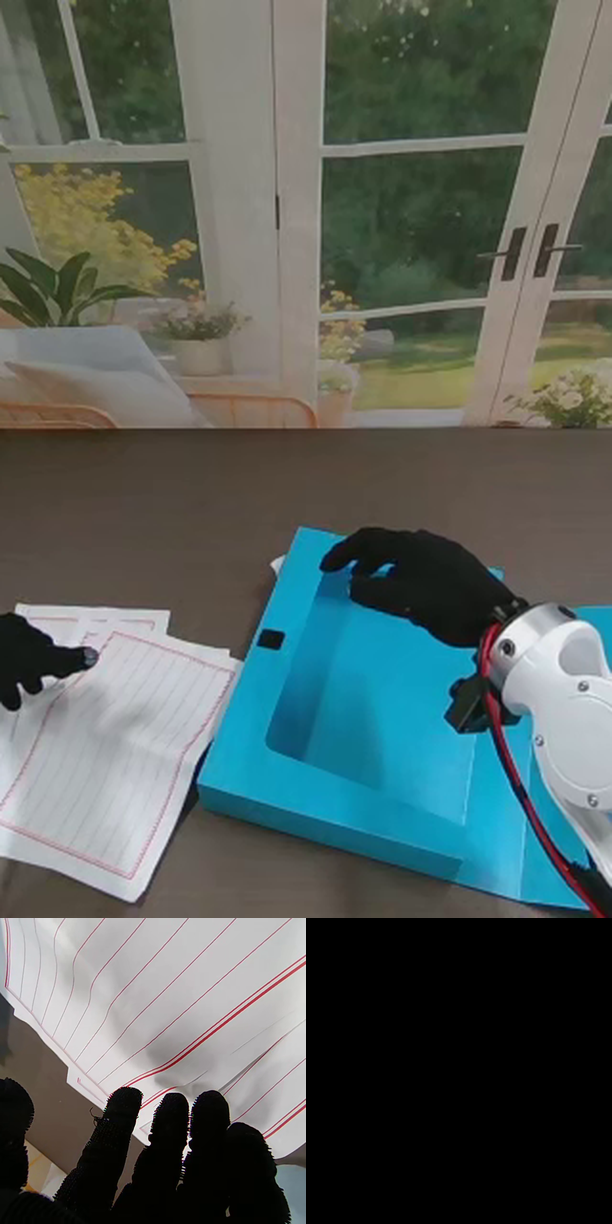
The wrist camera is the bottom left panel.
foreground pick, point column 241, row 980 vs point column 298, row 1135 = point column 241, row 980
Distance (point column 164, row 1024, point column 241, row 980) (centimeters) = 5
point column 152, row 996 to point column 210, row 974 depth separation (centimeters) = 2
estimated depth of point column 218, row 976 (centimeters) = 13
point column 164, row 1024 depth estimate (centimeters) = 16
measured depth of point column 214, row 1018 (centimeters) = 14
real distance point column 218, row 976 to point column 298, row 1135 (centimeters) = 11
